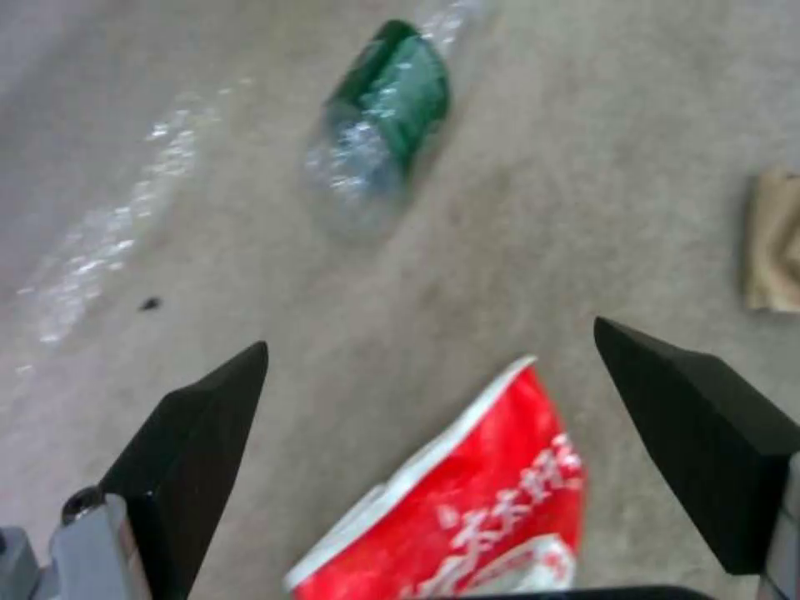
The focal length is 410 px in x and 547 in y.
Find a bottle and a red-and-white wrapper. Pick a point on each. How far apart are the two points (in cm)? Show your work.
Bottle: pixel (412, 73), depth ≈ 22.9 cm
Red-and-white wrapper: pixel (479, 515), depth ≈ 22.4 cm
Offset in the image plane ≈ 18.7 cm
Depth offset = 22.9 - 22.4 = 0.5 cm
Distance = √(offset in the image plane² + depth offset²) = √(18.7² + 0.5²) = 18.7 cm
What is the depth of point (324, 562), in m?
0.22
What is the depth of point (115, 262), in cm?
26.7
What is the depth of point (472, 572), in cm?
21.7
